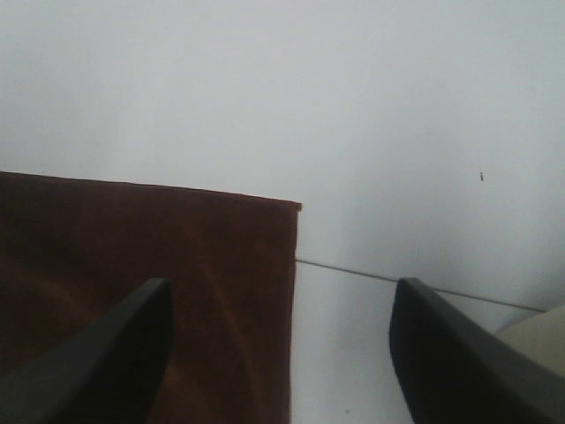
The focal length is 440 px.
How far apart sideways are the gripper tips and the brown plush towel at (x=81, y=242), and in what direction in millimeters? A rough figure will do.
126 left
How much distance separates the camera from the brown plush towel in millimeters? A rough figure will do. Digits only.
285
